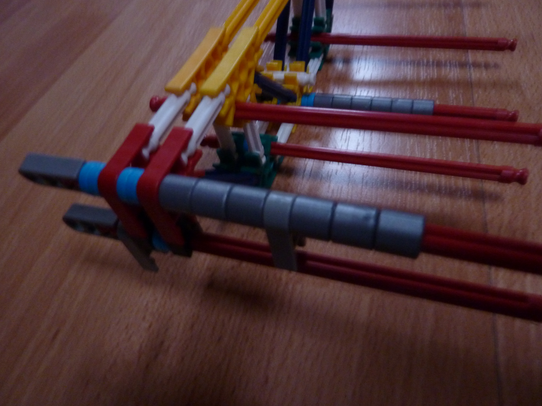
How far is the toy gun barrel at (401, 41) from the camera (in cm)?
21.1
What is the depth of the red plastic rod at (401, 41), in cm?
21.1
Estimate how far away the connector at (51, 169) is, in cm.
10.8
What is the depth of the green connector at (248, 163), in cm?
16.5
